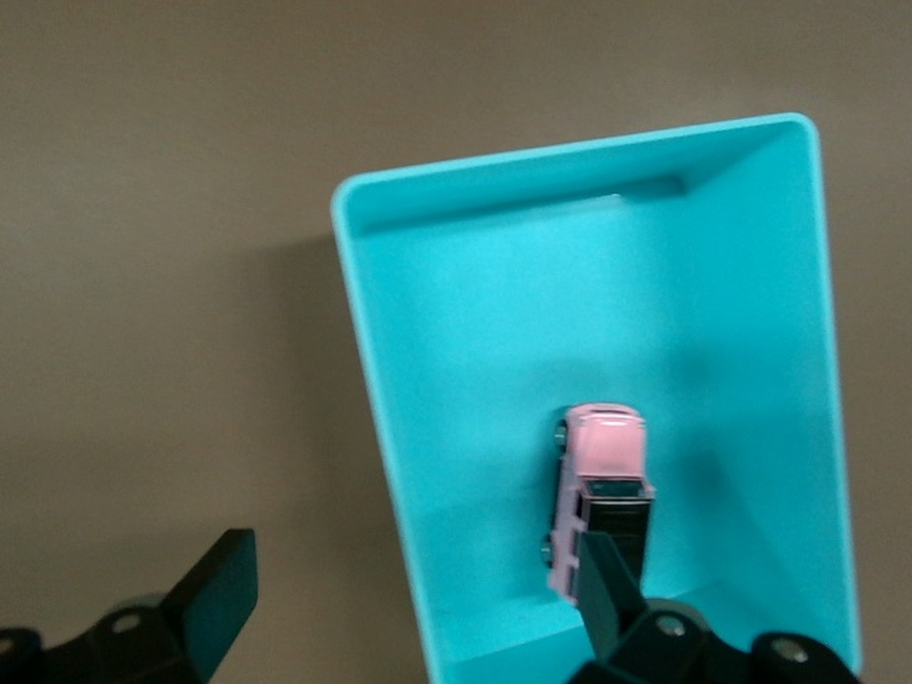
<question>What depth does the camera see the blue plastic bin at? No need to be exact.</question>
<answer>348 mm</answer>
